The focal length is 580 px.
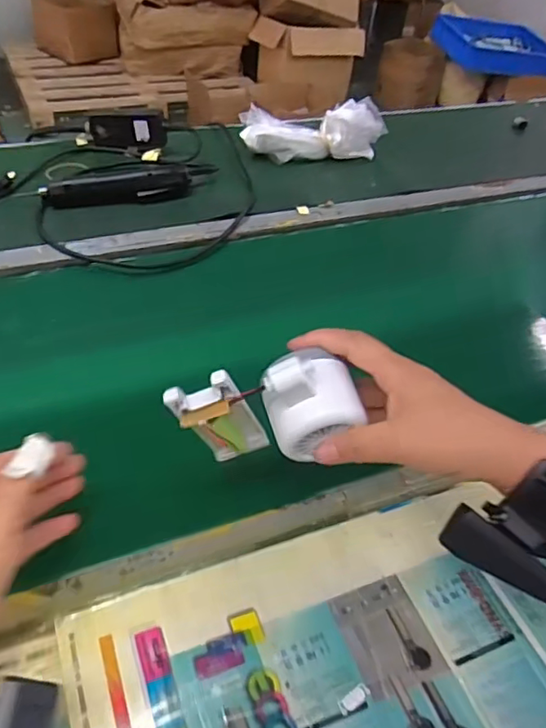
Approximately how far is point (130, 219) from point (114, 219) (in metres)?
0.022

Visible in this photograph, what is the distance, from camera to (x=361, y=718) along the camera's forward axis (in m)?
0.358

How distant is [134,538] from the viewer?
550 mm

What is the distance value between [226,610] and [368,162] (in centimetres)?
77.5

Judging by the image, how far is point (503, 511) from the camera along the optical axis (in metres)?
0.342

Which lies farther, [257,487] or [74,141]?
[74,141]

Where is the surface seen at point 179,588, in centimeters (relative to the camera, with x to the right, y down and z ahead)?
(-6.5, 15.5, 39.9)

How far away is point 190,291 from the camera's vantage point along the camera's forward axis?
0.694m

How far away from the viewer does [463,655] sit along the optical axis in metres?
0.391

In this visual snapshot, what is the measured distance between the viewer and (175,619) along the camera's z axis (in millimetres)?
385

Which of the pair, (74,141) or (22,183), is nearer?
(22,183)

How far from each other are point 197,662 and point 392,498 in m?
0.197

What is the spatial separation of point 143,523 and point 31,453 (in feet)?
0.801

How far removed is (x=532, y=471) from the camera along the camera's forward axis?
0.318 m

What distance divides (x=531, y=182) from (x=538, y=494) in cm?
78.1

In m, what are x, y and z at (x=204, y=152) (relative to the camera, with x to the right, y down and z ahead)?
(-0.107, -0.328, 0.899)

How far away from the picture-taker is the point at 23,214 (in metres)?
0.749

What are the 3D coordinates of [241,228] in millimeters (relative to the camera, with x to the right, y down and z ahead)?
(-43, -182, 779)

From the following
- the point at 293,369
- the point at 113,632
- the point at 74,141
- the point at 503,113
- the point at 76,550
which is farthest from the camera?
the point at 503,113

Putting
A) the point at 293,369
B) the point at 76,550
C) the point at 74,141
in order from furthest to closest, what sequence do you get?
the point at 74,141 → the point at 76,550 → the point at 293,369

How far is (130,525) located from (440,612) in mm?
292

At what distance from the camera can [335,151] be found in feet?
3.102

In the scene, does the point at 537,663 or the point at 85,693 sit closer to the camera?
the point at 85,693
